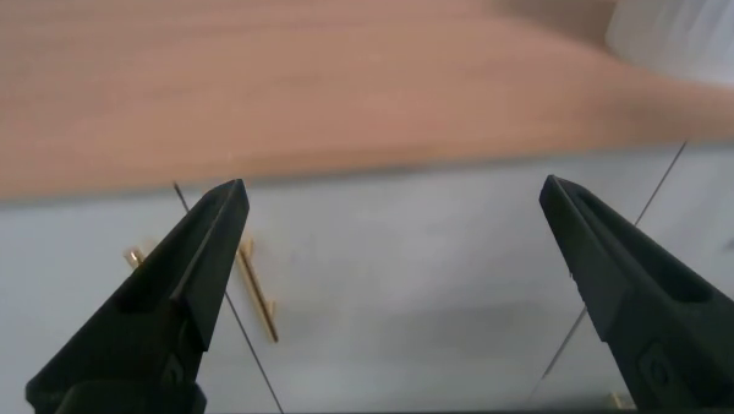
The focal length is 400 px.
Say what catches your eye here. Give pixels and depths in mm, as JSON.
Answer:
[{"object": "counter", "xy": [283, 81], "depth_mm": 339}, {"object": "cabinet doors", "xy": [405, 289], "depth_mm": 401}, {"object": "knife holder", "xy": [693, 33], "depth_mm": 308}]

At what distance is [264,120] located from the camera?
29.1 centimetres

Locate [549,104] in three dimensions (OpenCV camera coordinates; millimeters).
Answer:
(140, -78, 300)

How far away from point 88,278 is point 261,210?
16.6cm

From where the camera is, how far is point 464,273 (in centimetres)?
39.5

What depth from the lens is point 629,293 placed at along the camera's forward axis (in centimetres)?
8.4

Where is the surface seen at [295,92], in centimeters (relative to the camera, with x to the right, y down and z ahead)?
(-5.9, -9.4, 32.3)

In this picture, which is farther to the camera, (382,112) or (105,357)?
(382,112)

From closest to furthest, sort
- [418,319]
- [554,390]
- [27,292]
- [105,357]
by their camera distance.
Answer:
[105,357], [27,292], [418,319], [554,390]

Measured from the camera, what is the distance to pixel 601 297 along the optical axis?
0.311 ft

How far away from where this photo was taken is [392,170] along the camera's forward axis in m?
0.281

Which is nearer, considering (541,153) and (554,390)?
(541,153)

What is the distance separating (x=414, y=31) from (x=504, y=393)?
0.628 m

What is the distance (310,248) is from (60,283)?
0.210 meters

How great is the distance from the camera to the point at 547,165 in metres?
0.298

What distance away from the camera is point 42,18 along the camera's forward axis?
19.59 inches

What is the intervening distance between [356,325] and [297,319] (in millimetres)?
69

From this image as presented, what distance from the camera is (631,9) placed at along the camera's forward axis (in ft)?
1.145
